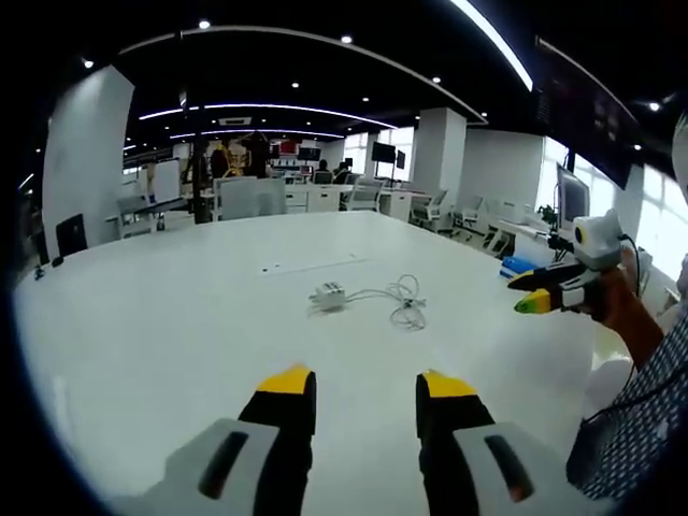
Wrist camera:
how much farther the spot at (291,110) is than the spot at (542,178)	141 centimeters
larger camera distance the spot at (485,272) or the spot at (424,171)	The spot at (424,171)
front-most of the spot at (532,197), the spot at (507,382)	The spot at (507,382)
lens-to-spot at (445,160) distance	369 centimeters
